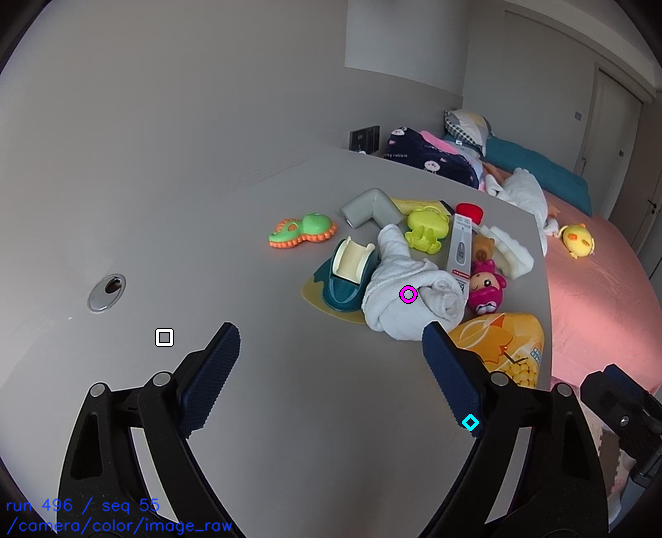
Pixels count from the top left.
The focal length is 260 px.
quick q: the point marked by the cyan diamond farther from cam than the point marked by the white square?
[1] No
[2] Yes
1
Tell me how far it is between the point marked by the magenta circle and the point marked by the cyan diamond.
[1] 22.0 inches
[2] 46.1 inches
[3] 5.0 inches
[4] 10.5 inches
3
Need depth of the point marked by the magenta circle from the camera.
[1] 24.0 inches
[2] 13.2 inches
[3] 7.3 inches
3
